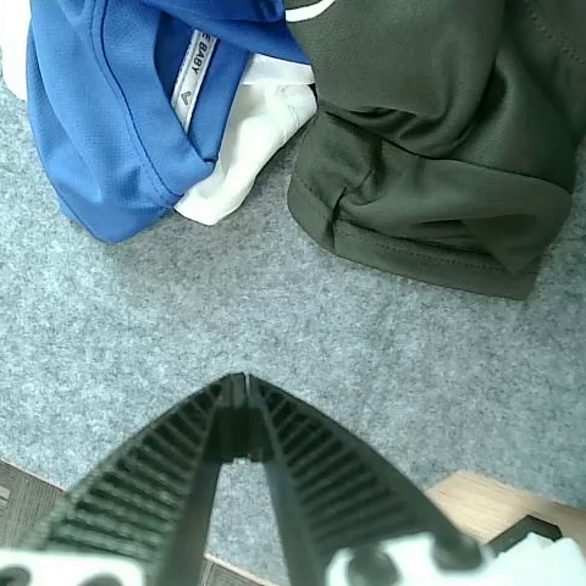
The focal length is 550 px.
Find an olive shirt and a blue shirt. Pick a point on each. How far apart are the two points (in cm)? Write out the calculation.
Olive shirt: pixel (452, 134), depth ~ 20.6 cm
Blue shirt: pixel (122, 110), depth ~ 22.2 cm
Difference in the image plane ~ 12.8 cm
Depth difference = 22.2 - 20.6 = 1.6 cm
Distance = sqrt(difference in the image plane**2 + depth difference**2) = sqrt(12.8**2 + 1.6**2) = 12.9 cm
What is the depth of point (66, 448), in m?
0.294
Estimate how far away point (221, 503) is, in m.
0.276
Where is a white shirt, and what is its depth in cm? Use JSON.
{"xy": [244, 153], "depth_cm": 23.5}
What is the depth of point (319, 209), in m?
0.239
